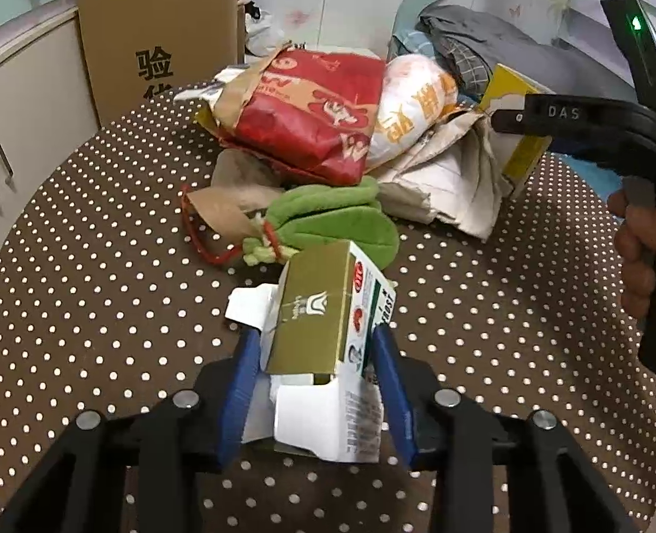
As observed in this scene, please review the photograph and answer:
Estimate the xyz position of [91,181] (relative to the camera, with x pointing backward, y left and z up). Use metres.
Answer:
(-0.207, 0.182, 0.063)

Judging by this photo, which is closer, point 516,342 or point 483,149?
point 516,342

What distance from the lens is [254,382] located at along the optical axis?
4.00 inches

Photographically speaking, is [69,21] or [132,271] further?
[69,21]

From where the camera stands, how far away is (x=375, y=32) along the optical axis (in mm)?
1398

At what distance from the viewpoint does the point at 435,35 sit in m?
1.216

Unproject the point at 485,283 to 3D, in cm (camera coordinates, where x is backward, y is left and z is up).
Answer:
(-19.7, -10.0, -1.2)

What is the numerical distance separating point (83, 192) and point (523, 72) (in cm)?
146.2

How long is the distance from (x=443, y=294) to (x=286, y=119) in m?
0.131

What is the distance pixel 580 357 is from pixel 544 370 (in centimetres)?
3.9

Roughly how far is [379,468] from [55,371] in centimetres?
16.4

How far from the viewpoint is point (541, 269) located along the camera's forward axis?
0.210m

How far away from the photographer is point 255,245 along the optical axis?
6.29 inches

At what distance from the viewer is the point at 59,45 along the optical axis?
49.4cm

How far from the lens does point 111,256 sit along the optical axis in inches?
6.68

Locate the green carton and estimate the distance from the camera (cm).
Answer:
[331,322], 10.9 cm

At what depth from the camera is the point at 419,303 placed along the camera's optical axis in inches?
7.09

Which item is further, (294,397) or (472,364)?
(472,364)
